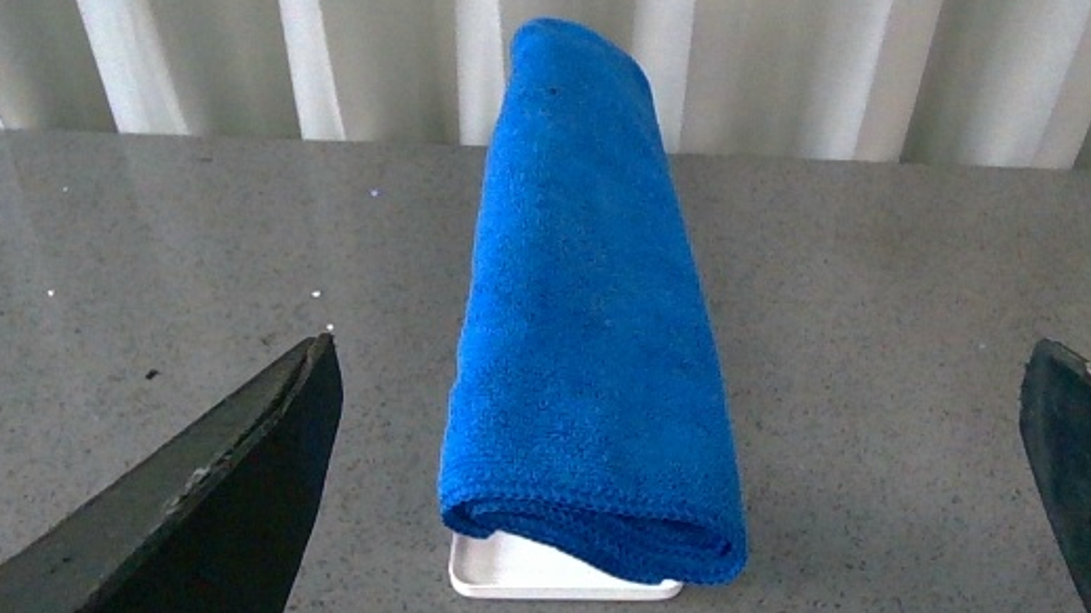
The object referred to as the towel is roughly 31 centimetres long.
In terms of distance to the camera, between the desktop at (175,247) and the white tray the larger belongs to the desktop.
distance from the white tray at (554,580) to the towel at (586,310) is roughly 14 centimetres
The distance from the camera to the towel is 33 centimetres.
